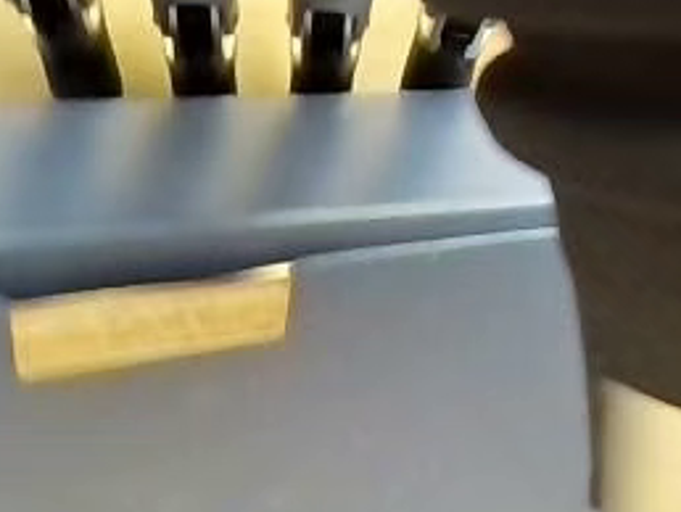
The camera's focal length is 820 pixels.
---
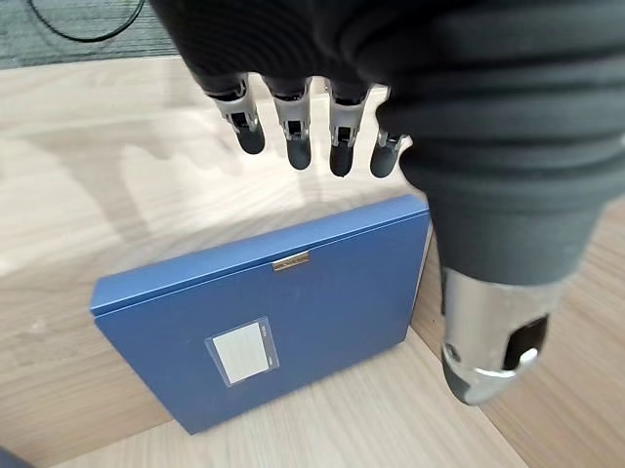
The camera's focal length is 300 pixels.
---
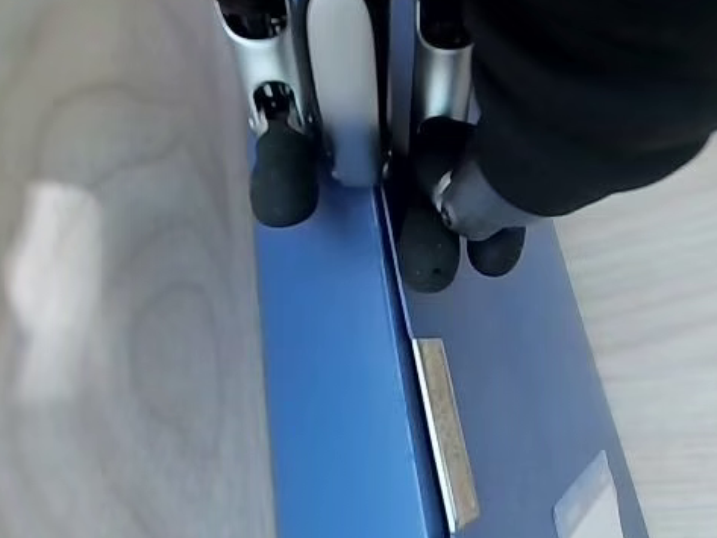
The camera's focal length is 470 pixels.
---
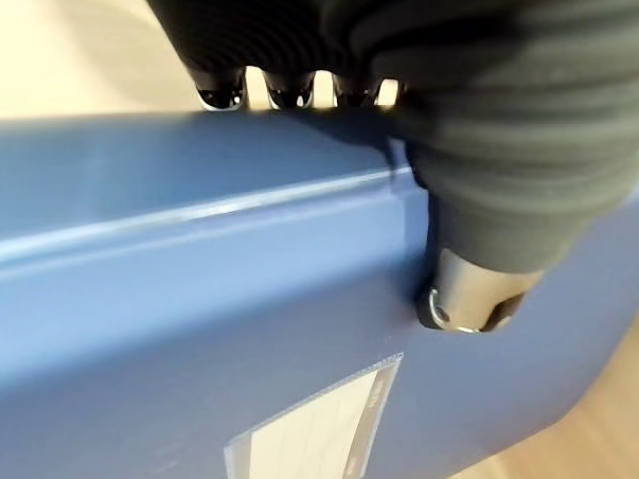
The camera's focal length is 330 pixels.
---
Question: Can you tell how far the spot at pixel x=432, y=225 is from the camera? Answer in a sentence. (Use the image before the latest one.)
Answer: Looking through the camera, the spot at pixel x=432, y=225 is about 4.3 inches away.

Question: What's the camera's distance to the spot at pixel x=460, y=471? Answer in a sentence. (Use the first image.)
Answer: Along the camera's viewing axis, the spot at pixel x=460, y=471 is 5.0 inches out.

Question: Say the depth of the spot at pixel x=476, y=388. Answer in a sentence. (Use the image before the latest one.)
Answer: The spot at pixel x=476, y=388 is at a depth of 5.3 inches.

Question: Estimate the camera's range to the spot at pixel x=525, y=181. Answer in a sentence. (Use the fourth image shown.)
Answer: The distance between the lens and the spot at pixel x=525, y=181 is 2.4 inches.

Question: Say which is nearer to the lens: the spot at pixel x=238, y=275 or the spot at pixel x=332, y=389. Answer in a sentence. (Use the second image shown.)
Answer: Between the spot at pixel x=238, y=275 and the spot at pixel x=332, y=389, the one closer to the camera is the spot at pixel x=238, y=275.

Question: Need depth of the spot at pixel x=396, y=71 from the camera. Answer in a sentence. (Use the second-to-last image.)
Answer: The distance between the lens and the spot at pixel x=396, y=71 is 5.2 inches.

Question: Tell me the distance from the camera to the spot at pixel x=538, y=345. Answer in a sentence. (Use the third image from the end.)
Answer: The spot at pixel x=538, y=345 is at a depth of 2.7 inches.

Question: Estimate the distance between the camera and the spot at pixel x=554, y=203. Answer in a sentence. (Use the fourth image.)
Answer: The estimated depth of the spot at pixel x=554, y=203 from the camera is 2.4 inches.

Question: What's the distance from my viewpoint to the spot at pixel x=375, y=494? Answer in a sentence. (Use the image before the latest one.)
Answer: The camera sees the spot at pixel x=375, y=494 at a depth of 4.5 inches.

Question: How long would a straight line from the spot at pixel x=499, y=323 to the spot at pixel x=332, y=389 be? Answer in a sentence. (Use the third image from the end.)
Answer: The Euclidean distance from the spot at pixel x=499, y=323 to the spot at pixel x=332, y=389 measures 14.8 inches.

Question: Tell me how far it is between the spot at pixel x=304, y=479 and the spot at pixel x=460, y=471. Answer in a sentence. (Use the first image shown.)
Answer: The spot at pixel x=304, y=479 and the spot at pixel x=460, y=471 are 1.1 inches apart.

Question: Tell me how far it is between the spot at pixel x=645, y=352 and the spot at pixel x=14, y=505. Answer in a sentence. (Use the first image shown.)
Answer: A string stretched from the spot at pixel x=645, y=352 to the spot at pixel x=14, y=505 would measure 2.9 inches.

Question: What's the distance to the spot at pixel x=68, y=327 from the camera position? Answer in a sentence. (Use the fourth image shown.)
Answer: The distance from the camera to the spot at pixel x=68, y=327 is 2.3 inches.

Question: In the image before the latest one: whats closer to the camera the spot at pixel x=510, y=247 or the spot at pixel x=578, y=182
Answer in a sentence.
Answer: Depth-wise, of the spot at pixel x=510, y=247 and the spot at pixel x=578, y=182, the nearer is the spot at pixel x=578, y=182.

